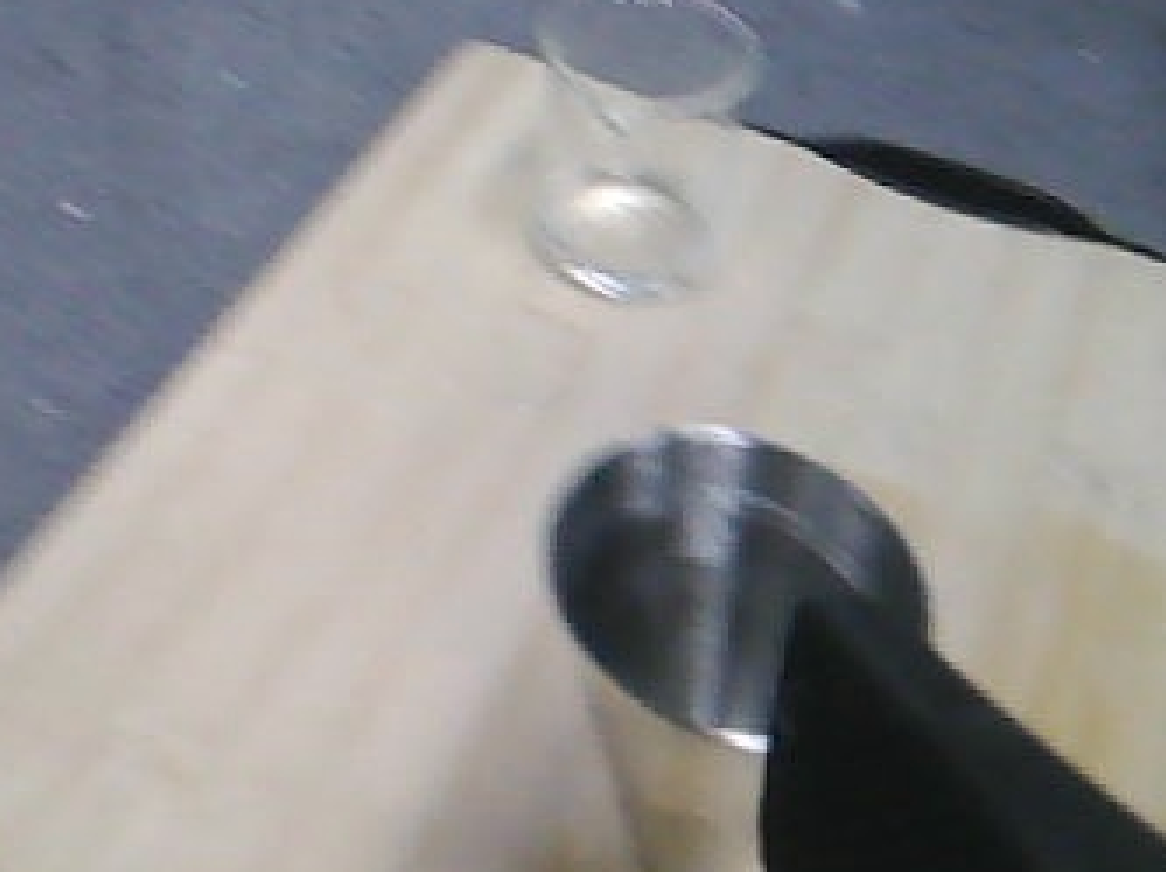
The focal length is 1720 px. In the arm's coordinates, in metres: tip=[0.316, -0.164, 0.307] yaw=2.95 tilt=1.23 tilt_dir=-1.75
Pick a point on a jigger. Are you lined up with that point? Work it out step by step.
Jigger: pixel (695, 534)
Spot straight below the gripper: below the picture
Offset right in the picture ≈ 0.046 m
Offset up in the picture ≈ 0.081 m
Picture right, in the arm's axes = (cos(yaw), sin(yaw)) = (cos(2.95), sin(2.95)) = (-0.982, 0.190)
Picture up, in the arm's axes = (-sin(yaw), cos(yaw)) = (-0.190, -0.982)
Move = offset right · picture right + offset up · picture up = 0.046 · (-0.982, 0.190) + 0.081 · (-0.190, -0.982) = (-0.061, -0.071) m
Target = tip + move = (0.316, -0.164) + (-0.061, -0.071) = (0.255, -0.235) m
Length of the move = √((-0.061)² + (-0.071)²) = 0.094 m
Lined up (within 0.02 m)? 0.094 ≥ 0.02, so no
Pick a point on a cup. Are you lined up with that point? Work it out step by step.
Cup: pixel (649, 190)
Spot straight below the gripper: below the picture
Offset right in the picture ≈ 0.079 m
Offset up in the picture ≈ 0.284 m
Picture right, in the arm's axes = (cos(yaw), sin(yaw)) = (cos(2.95), sin(2.95)) = (-0.982, 0.190)
Picture up, in the arm's axes = (-sin(yaw), cos(yaw)) = (-0.190, -0.982)
Move = offset right · picture right + offset up · picture up = 0.079 · (-0.982, 0.190) + 0.284 · (-0.190, -0.982) = (-0.132, -0.264) m
Target = tip + move = (0.316, -0.164) + (-0.132, -0.264) = (0.184, -0.428) m
Length of the move = √((-0.132)² + (-0.264)²) = 0.295 m
Lined up (within 0.02 m)? 0.295 ≥ 0.02, so no
